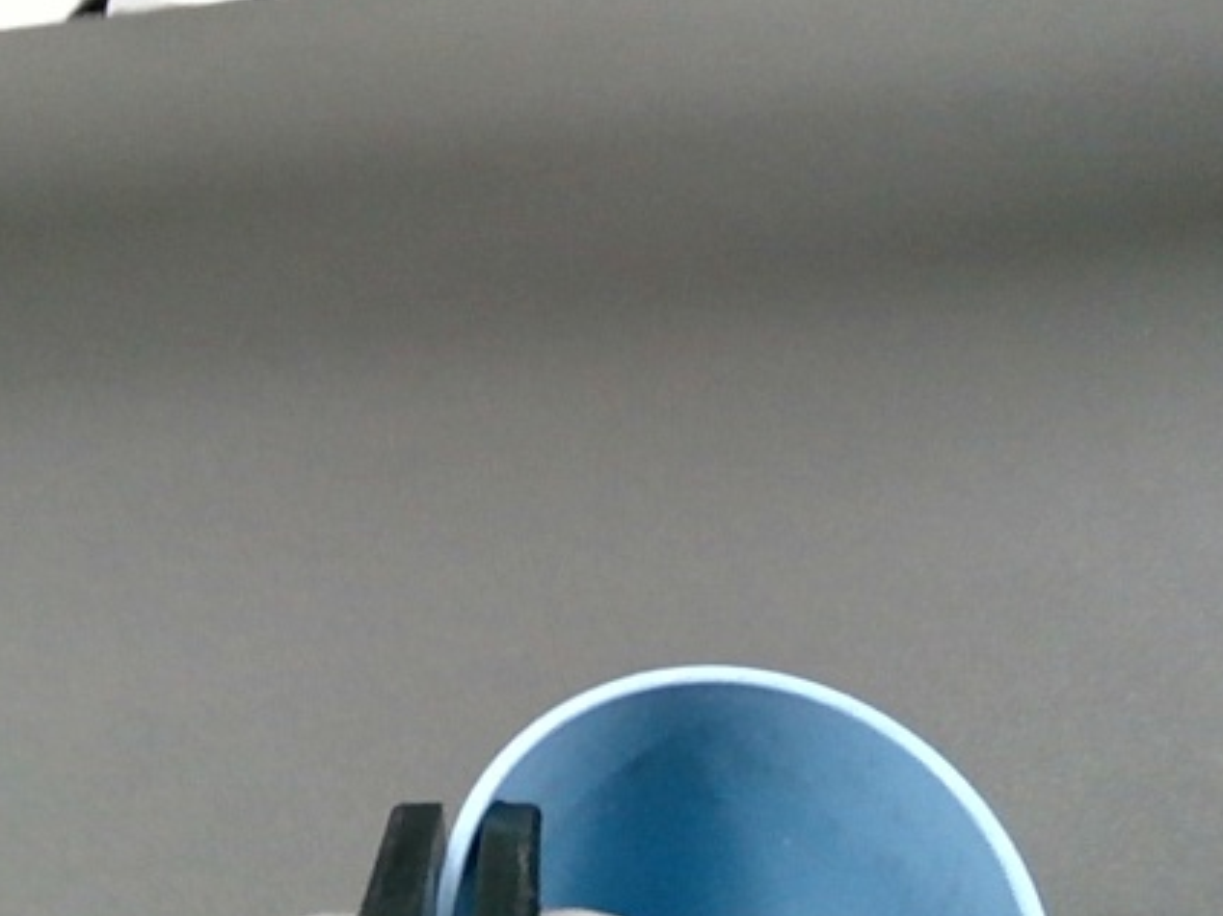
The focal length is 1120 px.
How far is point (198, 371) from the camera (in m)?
0.367
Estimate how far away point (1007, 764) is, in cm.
29.8
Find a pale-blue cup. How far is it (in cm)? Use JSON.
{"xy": [724, 804], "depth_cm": 18.0}
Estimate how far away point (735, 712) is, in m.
0.169
